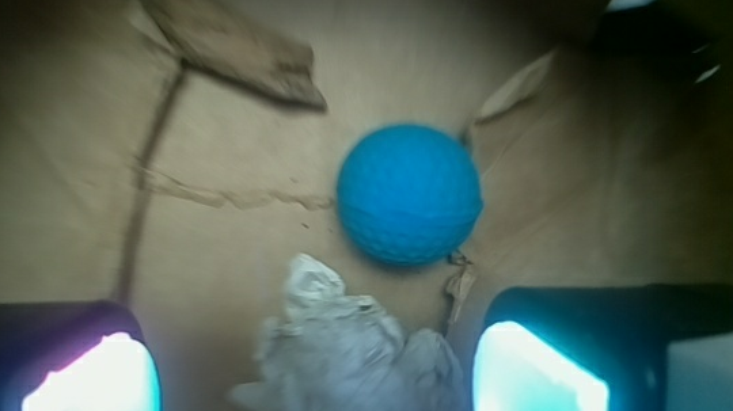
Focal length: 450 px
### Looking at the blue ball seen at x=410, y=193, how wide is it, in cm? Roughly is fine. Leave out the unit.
4

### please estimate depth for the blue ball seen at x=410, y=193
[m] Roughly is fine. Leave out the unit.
0.11

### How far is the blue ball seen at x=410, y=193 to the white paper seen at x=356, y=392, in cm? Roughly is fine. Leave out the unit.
5

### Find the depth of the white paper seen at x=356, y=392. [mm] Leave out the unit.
98

